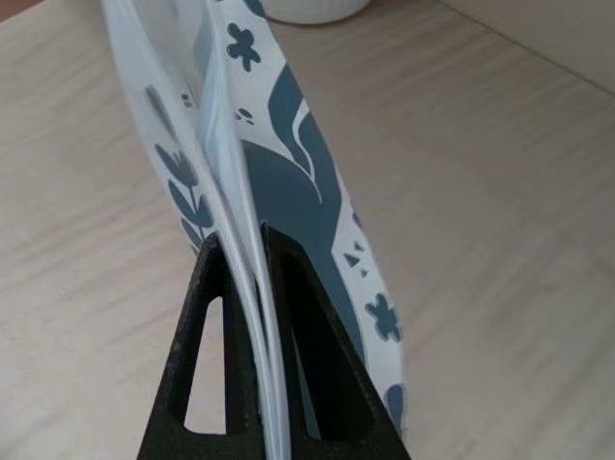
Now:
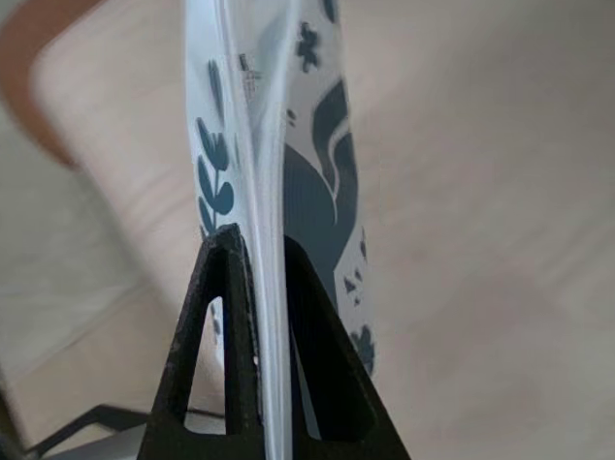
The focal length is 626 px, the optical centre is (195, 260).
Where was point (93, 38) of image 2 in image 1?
out of view
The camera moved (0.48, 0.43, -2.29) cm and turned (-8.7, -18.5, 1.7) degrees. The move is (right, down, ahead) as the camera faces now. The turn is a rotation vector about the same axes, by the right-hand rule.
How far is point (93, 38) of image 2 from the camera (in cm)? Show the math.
Match in image 1: out of view, so can't triangulate
Depth ≈ 41.4 cm
